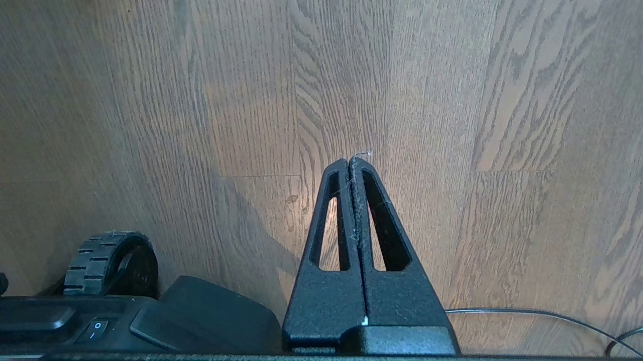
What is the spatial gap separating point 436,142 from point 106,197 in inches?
20.02

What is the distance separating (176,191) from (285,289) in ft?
0.814

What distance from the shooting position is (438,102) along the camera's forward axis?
1.406 feet

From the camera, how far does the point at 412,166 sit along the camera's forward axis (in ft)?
1.530

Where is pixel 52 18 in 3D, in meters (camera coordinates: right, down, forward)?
(-0.334, -0.206, 0.403)

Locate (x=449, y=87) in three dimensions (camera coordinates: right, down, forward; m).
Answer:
(0.168, -0.125, 0.421)

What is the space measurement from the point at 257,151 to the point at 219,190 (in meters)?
0.090

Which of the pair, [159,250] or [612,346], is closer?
[159,250]

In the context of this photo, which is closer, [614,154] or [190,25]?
[190,25]

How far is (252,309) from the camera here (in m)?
0.536

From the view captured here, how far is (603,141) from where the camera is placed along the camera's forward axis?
448 millimetres

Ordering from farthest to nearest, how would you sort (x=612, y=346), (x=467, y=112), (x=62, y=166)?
(x=612, y=346) > (x=62, y=166) > (x=467, y=112)

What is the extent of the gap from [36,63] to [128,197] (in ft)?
0.692

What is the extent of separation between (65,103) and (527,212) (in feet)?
2.262

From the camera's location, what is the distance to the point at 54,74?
43.2 cm

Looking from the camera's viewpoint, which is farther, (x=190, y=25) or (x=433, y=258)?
(x=433, y=258)

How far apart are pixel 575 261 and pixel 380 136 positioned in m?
0.398

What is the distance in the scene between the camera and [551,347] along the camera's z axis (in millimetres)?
603

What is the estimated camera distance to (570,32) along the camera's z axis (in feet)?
1.288

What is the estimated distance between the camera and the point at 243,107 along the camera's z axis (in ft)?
1.455

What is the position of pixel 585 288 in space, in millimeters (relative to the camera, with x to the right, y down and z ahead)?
(456, 181, 552)

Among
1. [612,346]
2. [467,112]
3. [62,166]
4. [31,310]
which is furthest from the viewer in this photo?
[612,346]

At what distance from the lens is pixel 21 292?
23.42 inches
